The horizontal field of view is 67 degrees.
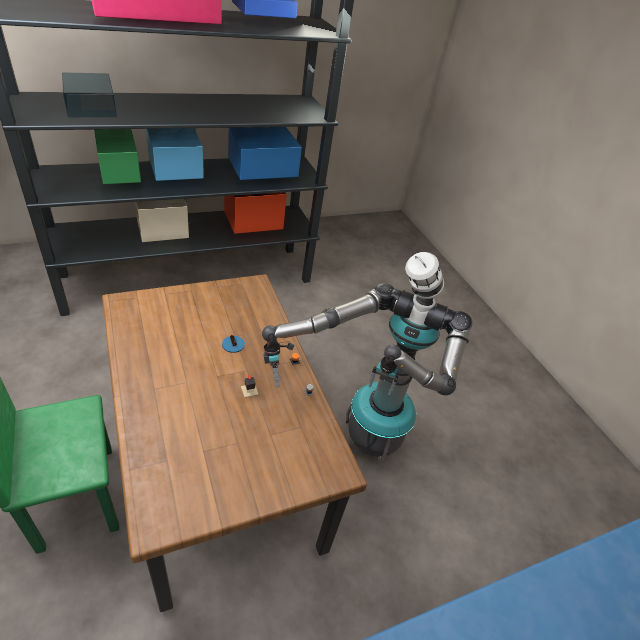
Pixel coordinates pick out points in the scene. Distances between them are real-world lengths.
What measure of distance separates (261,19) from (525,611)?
3104mm

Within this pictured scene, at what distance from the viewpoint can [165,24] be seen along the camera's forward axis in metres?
2.476

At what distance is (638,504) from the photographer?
9.421 feet

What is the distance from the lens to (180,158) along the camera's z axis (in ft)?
9.882

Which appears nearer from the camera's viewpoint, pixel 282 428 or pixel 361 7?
pixel 282 428

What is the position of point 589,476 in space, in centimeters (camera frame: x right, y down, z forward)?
(165.8, 96.3, 297.0)

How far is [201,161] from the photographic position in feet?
10.087

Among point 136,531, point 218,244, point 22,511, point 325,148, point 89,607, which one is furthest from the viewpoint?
point 218,244

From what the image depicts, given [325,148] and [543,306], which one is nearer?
[325,148]

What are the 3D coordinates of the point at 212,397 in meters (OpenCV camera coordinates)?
(-0.476, 0.343, 2.139)

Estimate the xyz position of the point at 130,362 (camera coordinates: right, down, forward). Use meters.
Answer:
(-0.871, 0.195, 2.219)

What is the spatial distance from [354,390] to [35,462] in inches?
72.97

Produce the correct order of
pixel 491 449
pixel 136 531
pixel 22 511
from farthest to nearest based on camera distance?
pixel 491 449
pixel 22 511
pixel 136 531

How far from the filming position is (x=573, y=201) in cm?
318.6

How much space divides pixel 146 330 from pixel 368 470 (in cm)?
145.9

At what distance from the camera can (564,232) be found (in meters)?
3.287

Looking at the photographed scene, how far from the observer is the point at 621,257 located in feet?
9.641

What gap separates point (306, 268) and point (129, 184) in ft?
4.721

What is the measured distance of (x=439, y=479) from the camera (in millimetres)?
2812

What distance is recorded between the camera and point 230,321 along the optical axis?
2.505 metres

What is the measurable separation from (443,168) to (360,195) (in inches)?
33.17

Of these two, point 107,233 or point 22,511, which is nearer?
point 22,511

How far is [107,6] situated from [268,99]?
113.5cm
